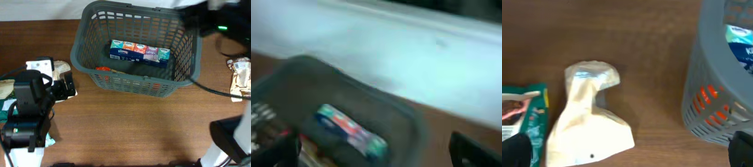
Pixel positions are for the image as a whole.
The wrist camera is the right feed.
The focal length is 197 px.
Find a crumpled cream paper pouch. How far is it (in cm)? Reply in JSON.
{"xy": [590, 125], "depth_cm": 32.9}
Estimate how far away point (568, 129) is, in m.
0.340
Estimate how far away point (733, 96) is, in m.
0.116
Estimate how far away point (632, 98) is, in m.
0.409
